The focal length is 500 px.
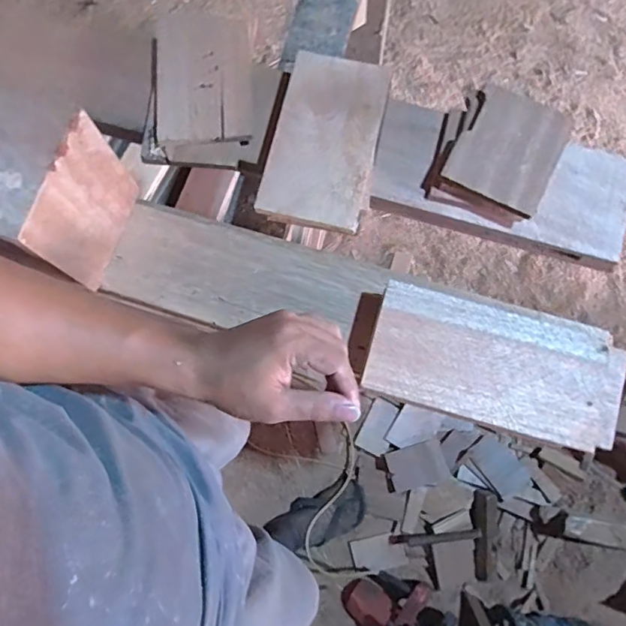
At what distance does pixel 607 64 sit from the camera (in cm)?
137.1

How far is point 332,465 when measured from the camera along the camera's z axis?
1.260 metres

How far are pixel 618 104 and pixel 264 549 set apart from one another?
1440mm

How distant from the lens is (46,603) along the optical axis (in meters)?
0.214

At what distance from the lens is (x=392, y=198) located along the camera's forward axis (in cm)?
57.4

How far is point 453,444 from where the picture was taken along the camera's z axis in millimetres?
1208

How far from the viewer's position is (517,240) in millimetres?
574

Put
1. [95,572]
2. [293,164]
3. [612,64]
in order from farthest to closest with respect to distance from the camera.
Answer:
1. [612,64]
2. [293,164]
3. [95,572]

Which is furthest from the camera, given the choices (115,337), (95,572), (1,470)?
(115,337)

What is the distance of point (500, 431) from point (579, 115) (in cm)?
89.0

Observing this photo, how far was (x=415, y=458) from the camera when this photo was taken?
1.215 meters

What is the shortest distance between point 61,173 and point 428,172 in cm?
38.1

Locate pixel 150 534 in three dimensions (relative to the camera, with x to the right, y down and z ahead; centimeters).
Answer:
(-9.7, 13.2, 29.9)

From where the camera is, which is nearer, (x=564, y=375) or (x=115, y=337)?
(x=115, y=337)

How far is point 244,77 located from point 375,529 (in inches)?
41.52

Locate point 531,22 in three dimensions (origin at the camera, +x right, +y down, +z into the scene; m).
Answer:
(0.612, -0.814, 1.405)

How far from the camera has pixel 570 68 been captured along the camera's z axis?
1377 millimetres

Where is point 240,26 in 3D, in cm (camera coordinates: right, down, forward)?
(-8.4, -33.2, 58.1)

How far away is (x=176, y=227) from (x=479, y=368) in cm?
35.0

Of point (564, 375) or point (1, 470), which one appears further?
point (564, 375)

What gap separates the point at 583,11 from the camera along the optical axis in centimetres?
139.2

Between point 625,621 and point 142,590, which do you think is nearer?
point 142,590

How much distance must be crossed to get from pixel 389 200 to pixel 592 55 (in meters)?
1.196
